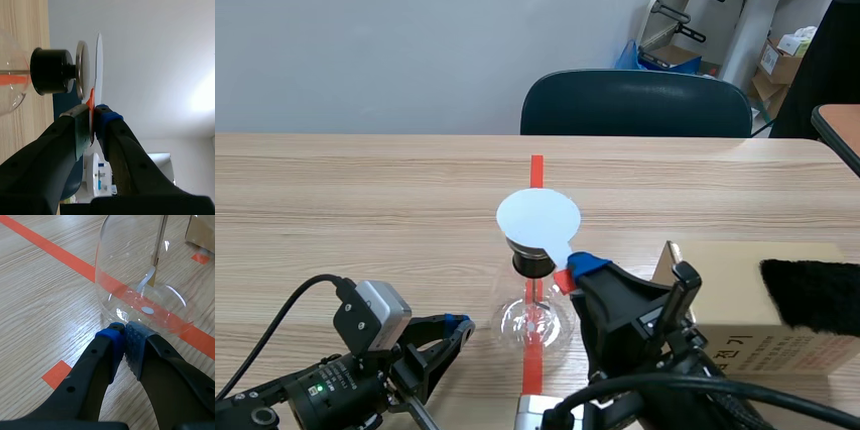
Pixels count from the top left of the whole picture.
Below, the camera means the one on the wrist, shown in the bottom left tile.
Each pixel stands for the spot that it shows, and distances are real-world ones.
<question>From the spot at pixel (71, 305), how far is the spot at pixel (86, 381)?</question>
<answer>13.2 cm</answer>
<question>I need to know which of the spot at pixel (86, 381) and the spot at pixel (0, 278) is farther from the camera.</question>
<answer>the spot at pixel (0, 278)</answer>
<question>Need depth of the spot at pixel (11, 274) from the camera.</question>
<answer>22.8 cm</answer>
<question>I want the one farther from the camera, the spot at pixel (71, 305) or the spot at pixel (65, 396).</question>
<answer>the spot at pixel (71, 305)</answer>
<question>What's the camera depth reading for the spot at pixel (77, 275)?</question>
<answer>22.3 cm</answer>
